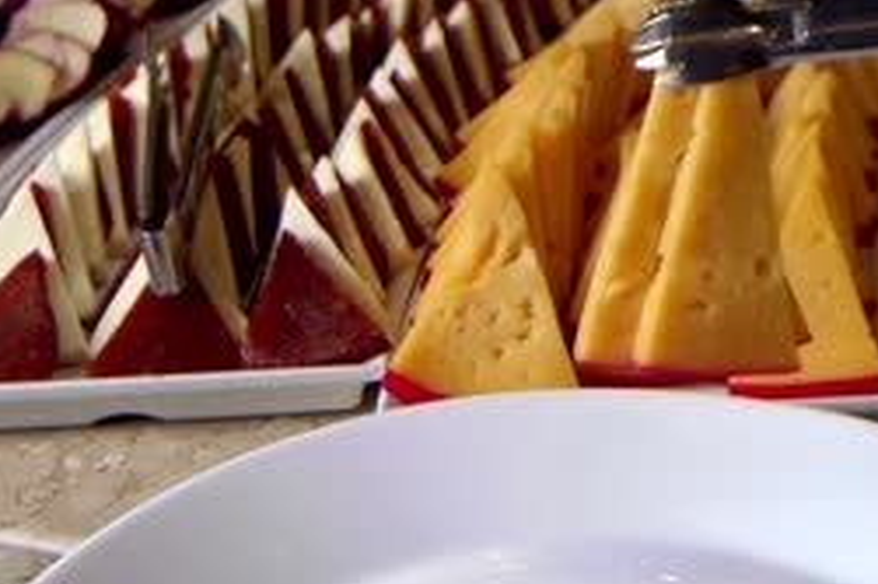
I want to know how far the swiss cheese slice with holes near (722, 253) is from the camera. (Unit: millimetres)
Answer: 809 mm
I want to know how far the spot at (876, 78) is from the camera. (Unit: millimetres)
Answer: 963 mm
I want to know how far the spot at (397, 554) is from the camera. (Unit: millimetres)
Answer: 734 mm
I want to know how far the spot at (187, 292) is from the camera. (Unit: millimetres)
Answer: 841 mm
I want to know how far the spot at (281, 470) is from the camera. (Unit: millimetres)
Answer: 737 mm
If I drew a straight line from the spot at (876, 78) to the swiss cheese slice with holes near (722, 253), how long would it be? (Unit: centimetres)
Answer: 17.6 cm
